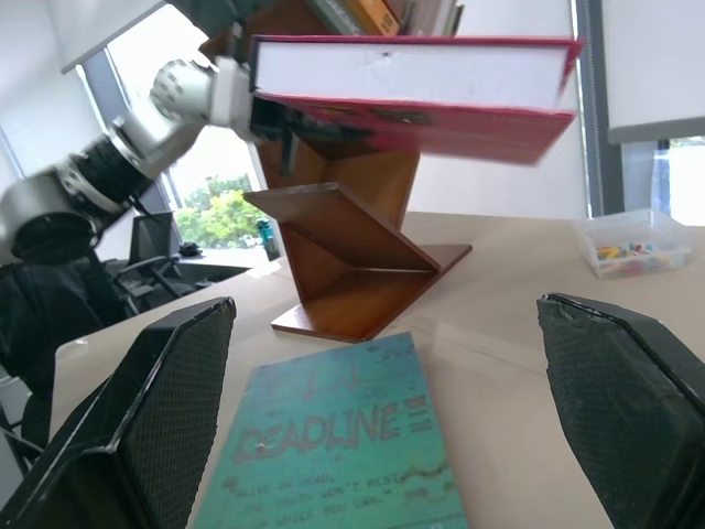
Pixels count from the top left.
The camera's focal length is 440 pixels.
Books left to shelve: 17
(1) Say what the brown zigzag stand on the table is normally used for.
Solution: It is normally used for holding and displaying books.
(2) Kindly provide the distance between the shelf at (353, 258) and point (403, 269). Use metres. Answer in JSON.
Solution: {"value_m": 0.078}
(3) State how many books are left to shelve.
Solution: 17 books
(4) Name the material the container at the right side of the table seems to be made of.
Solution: Clear plastic
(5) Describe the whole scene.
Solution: A robot arm holds a thick book with a pinkish-red cover above a pale table, in front of a brown zigzag bookshelf with more books on top. A teal book lies on the table between two black gripper fingers, and a clear container with small colorful items sits to the right. Behind the table are windows with blinds, a chair and some greenery outside.
